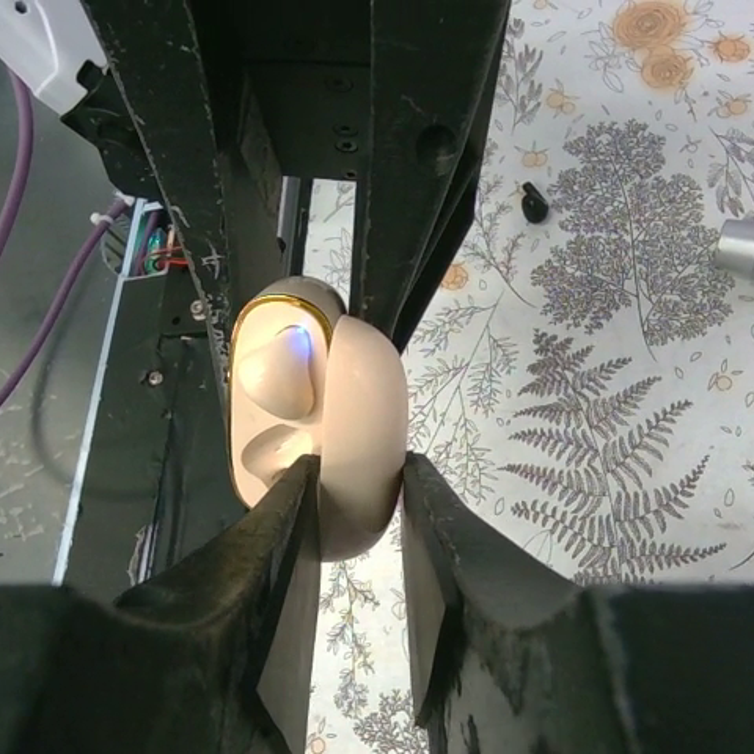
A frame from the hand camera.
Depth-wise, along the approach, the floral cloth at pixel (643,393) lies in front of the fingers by 0.141m.
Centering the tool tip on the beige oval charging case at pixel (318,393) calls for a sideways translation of 0.009m left.
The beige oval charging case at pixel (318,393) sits 0.137m from the camera.
